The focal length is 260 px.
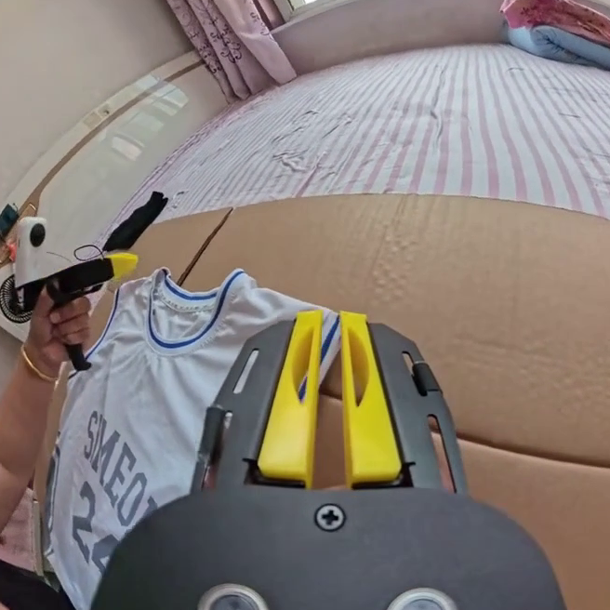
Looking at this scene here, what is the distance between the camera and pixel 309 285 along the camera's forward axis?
0.316m

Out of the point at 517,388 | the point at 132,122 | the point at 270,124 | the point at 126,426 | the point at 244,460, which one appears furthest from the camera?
the point at 132,122

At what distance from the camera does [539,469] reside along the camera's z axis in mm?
117

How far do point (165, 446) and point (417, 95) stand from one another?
0.996 m

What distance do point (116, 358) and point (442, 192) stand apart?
65.5cm

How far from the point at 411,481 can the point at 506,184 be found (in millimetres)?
415

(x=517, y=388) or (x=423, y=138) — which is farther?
(x=423, y=138)

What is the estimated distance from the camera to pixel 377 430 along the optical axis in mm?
66

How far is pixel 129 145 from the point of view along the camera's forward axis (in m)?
1.329

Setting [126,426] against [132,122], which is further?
[132,122]

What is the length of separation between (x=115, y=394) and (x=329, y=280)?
431mm

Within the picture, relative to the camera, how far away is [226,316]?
347 mm

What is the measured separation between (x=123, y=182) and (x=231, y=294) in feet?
5.450

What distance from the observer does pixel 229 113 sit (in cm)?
153.8

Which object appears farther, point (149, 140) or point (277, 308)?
point (149, 140)

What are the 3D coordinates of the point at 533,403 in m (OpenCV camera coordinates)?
(0.177, 0.075, 0.145)

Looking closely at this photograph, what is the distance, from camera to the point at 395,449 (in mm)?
60

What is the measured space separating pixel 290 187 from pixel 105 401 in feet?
1.897

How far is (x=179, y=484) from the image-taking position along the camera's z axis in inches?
9.58

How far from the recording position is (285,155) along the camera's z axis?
668 mm

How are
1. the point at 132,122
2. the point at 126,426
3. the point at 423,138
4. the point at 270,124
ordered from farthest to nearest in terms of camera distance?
1. the point at 132,122
2. the point at 270,124
3. the point at 423,138
4. the point at 126,426

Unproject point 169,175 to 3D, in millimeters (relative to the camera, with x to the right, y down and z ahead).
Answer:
(-753, -709, 1249)

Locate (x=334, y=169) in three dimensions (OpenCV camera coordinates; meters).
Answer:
(0.056, -0.285, 0.509)
